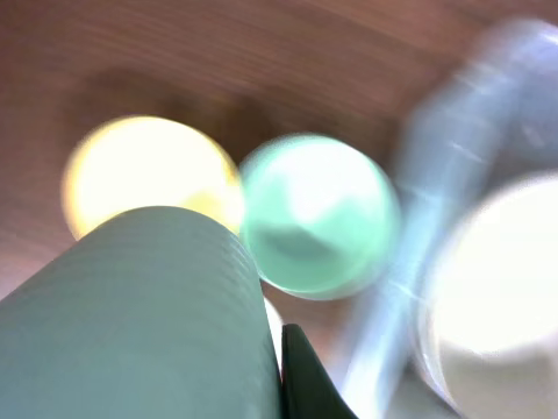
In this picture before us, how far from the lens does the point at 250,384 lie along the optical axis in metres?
0.066

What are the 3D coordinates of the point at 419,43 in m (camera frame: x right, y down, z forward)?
(0.120, -0.142, 0.322)

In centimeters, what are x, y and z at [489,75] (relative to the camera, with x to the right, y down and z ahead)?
(18.4, -11.7, 32.7)

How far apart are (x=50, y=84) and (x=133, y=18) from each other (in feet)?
0.287

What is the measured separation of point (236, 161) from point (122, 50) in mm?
130

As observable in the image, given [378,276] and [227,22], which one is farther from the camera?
[378,276]

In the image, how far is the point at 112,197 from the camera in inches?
11.72

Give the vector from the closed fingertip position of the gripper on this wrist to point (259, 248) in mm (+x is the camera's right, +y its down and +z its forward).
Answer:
(-15, -2, 220)

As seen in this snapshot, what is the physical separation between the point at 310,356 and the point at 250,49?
29.2cm

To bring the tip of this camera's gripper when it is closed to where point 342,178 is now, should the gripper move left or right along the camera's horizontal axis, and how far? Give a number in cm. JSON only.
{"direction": "right", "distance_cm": 5.5}

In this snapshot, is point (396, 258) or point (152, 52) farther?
point (396, 258)

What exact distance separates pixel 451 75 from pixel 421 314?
8.47 inches

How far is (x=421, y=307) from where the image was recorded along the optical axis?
1.134 feet

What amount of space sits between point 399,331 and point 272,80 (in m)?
0.252

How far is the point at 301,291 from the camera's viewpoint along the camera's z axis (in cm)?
29.2

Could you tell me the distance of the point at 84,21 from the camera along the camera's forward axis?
306 millimetres

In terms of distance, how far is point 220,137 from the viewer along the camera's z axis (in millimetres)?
321

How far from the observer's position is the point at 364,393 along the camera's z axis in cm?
35.3

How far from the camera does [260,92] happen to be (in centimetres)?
31.9

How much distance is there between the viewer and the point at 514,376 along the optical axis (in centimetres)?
32.0

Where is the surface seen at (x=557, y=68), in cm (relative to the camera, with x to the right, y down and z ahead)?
(24.5, -12.4, 33.0)

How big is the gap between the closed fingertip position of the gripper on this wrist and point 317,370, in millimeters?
28

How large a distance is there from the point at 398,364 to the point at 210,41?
333mm

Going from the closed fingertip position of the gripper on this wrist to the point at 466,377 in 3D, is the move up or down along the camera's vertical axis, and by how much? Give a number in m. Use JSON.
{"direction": "down", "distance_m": 0.104}

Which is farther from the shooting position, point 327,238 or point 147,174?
point 327,238
